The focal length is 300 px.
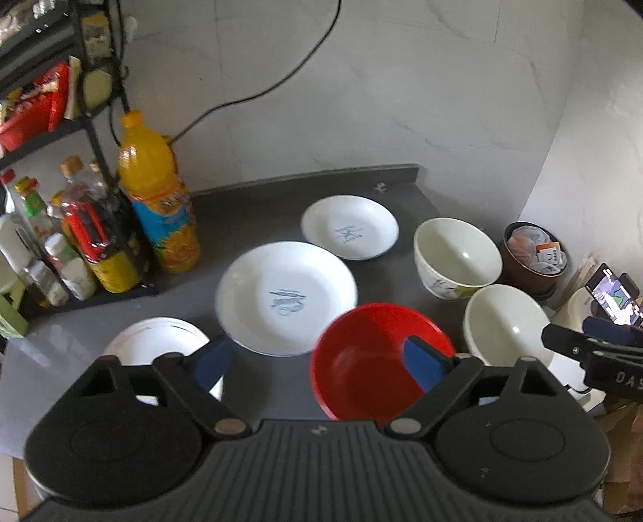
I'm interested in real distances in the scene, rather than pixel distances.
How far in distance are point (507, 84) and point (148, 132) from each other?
798mm

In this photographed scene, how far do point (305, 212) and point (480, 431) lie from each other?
59.0cm

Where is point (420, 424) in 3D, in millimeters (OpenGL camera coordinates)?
(24, -37, -61)

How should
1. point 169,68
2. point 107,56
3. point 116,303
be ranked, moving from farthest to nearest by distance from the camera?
point 116,303 → point 169,68 → point 107,56

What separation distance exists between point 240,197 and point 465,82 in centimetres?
57.9

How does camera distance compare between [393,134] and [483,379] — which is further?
[393,134]

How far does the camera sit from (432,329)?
13.84 inches

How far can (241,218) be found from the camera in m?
0.607

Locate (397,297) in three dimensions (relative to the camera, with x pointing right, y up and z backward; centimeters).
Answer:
(12.7, -4.8, -47.8)

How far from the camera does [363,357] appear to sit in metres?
0.383

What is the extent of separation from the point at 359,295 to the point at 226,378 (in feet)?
0.794

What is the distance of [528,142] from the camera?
2.301 feet

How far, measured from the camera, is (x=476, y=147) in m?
0.685

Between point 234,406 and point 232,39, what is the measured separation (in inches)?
22.51

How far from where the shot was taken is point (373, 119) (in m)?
0.570

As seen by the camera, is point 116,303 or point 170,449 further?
point 116,303

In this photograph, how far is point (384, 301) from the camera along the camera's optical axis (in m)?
0.472

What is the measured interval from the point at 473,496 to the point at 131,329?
476mm

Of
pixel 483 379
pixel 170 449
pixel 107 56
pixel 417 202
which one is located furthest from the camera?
pixel 417 202

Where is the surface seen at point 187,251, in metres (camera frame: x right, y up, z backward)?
(-0.225, 0.027, -0.480)

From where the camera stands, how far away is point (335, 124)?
0.563 metres

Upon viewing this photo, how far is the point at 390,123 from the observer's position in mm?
587

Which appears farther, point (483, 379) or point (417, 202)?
point (417, 202)
